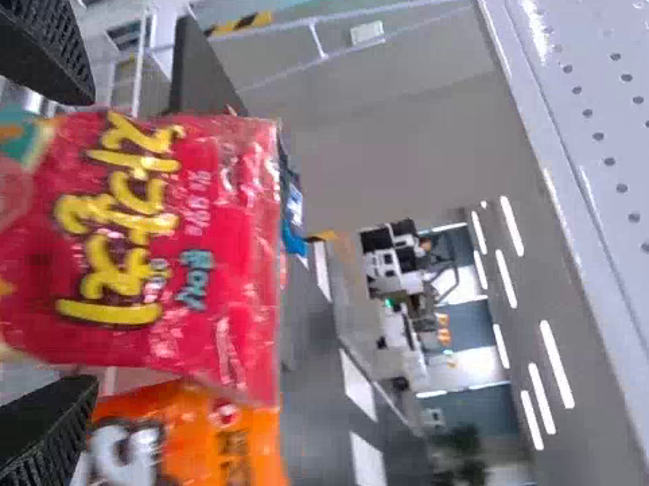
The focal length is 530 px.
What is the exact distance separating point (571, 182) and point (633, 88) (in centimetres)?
6.7

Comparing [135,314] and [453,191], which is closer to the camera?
[135,314]

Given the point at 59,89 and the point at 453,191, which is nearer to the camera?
the point at 59,89

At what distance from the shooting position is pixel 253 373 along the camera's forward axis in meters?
0.253

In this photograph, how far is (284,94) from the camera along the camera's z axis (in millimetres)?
1917

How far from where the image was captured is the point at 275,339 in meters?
0.283

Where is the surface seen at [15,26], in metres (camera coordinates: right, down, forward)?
(-0.068, -0.048, 0.114)

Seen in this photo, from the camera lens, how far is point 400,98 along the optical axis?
1.829 meters

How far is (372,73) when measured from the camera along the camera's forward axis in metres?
1.878

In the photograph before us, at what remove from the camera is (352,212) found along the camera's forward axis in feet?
7.650

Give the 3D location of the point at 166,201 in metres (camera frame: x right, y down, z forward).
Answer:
(-0.079, -0.021, 0.262)

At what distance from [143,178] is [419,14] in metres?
1.839

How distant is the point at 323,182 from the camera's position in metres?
2.150

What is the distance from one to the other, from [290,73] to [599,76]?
5.739 ft

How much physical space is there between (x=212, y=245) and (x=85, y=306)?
0.064 m

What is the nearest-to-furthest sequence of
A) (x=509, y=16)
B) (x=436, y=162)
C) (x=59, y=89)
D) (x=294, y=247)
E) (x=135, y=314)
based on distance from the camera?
(x=59, y=89), (x=135, y=314), (x=509, y=16), (x=294, y=247), (x=436, y=162)

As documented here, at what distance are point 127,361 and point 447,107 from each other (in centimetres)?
181.4

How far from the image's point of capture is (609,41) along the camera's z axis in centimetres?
29.5

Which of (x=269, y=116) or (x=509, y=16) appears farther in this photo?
(x=269, y=116)

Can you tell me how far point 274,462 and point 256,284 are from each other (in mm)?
87

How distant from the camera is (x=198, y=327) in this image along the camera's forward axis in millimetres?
243

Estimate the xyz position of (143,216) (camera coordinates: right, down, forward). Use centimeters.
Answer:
(-8.7, -1.3, 25.3)

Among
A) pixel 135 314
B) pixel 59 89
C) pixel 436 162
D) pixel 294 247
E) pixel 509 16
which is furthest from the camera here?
pixel 436 162
